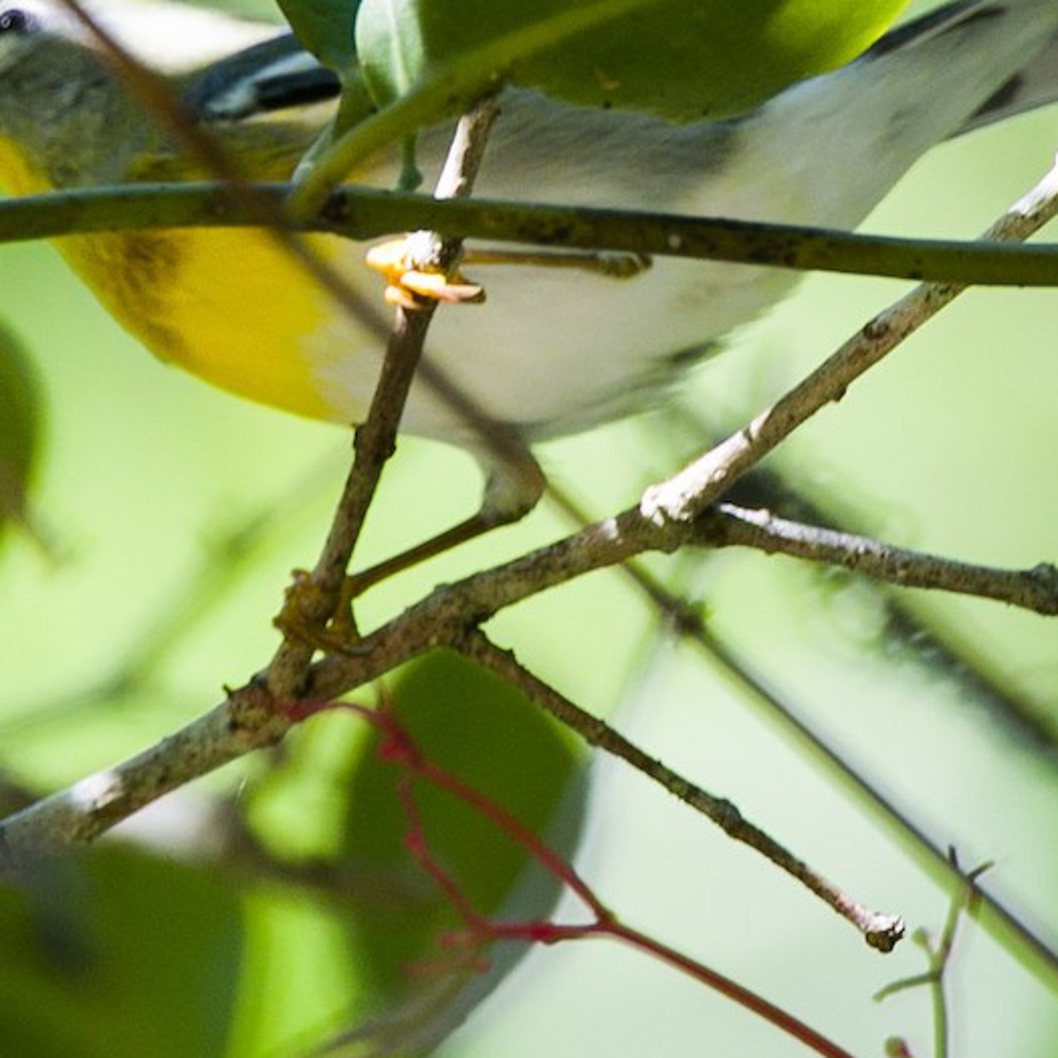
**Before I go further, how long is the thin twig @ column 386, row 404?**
2 in

